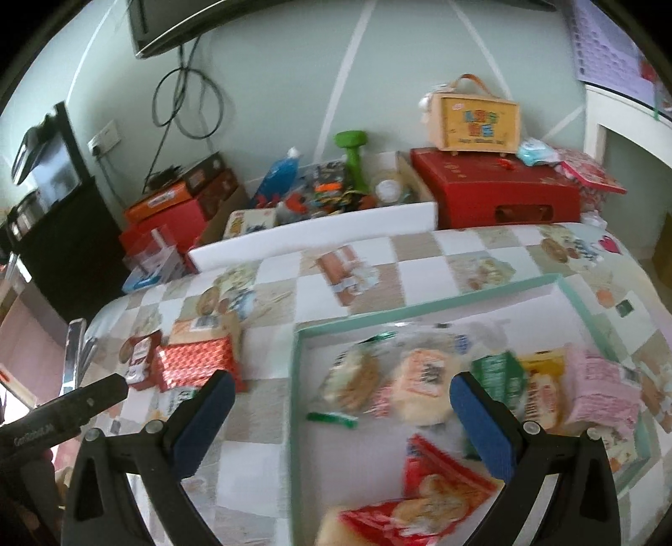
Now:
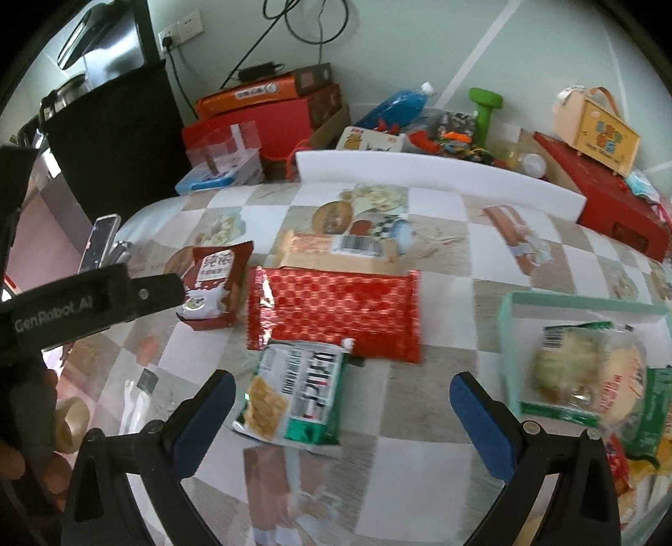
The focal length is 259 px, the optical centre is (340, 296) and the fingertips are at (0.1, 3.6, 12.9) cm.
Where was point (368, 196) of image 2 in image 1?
[231, 278]
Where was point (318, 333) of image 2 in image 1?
[188, 381]
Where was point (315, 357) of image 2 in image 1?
[180, 394]
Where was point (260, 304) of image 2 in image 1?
[161, 368]
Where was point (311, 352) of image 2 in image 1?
[180, 391]
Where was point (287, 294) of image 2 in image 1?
[171, 360]
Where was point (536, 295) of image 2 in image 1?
[324, 327]
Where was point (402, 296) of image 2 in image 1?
[223, 351]
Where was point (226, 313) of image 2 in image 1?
[148, 377]
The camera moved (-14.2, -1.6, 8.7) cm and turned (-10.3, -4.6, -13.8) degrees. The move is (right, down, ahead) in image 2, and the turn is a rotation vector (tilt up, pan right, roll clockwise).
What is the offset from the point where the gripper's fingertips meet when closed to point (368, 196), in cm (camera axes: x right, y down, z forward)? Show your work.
Match in image 1: (231, 278)
Lens distortion: too large to triangulate
Depth by eye: about 26.3 cm
Right of the camera: about 3.1 cm
Down from the camera: about -10.7 cm
From the fingertips = (right, down, depth) - fingertips = (3.1, -10.7, 26.3) - (0.1, 3.6, 12.9) = (3.0, -14.3, 13.4) cm
Is that point where the fingertips would close? no
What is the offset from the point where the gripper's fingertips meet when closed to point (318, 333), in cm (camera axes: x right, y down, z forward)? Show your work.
Match in image 1: (188, 381)
Lens distortion: too large to triangulate
Depth by eye: about 16.9 cm
Right of the camera = (x - centre x) * depth / focal length = (318 - 340) * 16.9 / 259 = -1.4 cm
Down from the camera = (y - centre y) * depth / focal length = (333 - 296) * 16.9 / 259 = 2.4 cm
From the fingertips = (right, down, depth) - fingertips = (-1.4, 2.4, 16.9) - (0.1, 3.6, 12.9) = (-1.5, -1.2, 4.0) cm
Is that point where the fingertips would close? no
